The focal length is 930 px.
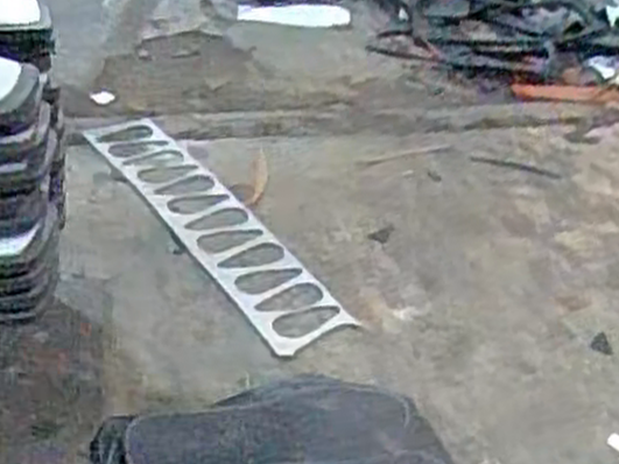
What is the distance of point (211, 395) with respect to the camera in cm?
79.6

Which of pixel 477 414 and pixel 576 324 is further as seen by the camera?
pixel 576 324

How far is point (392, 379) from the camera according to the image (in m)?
0.838

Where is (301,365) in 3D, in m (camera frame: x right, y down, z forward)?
(-0.008, 0.120, 0.844)

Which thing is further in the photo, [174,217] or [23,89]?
[174,217]

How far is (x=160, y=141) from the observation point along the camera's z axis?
1.087m

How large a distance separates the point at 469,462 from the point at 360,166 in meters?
0.446

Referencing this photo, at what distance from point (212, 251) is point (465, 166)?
37.5 cm

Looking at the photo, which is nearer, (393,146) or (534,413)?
(534,413)

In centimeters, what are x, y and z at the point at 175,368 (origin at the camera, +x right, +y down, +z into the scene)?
(-11.8, 12.1, 81.6)

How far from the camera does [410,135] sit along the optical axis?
122.5 centimetres

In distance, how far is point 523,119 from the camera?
4.221ft

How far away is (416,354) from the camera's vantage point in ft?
2.878

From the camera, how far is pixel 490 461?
2.576 feet

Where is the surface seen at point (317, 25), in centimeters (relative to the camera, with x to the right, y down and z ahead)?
(1.2, -33.0, 148.9)

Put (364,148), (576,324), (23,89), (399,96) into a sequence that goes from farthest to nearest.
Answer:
(399,96), (364,148), (576,324), (23,89)

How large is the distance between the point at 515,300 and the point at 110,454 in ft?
1.487

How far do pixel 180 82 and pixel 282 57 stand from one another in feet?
0.504

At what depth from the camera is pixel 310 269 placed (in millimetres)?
946

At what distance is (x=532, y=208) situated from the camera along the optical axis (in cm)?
108.6

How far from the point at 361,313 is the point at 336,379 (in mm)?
97

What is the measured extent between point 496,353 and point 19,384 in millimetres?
458

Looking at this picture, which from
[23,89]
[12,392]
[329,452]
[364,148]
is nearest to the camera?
[23,89]
